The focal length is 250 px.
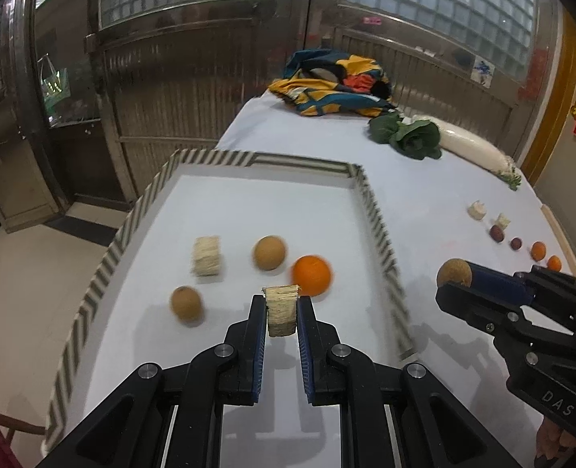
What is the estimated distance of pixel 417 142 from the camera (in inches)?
16.72

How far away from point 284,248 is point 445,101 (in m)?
0.737

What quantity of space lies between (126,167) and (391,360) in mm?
1209

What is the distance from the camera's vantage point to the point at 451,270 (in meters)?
0.122

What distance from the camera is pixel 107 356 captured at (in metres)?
0.131

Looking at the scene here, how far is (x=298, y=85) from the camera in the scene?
0.457 meters

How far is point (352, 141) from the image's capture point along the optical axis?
413mm

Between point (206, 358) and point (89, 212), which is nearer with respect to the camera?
point (206, 358)

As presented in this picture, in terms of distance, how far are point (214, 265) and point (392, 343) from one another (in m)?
0.147

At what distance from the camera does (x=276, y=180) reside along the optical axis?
0.966ft

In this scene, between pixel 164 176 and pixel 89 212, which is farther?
pixel 89 212

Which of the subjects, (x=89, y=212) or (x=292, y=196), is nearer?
(x=292, y=196)

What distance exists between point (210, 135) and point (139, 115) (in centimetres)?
32.1

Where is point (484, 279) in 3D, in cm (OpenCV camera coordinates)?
(12.4, 2.7, 11.8)

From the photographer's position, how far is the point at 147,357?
0.139 meters

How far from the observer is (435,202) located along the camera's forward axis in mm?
316

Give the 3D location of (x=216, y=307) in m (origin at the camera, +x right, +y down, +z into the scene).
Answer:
(-0.054, 0.056, 0.177)
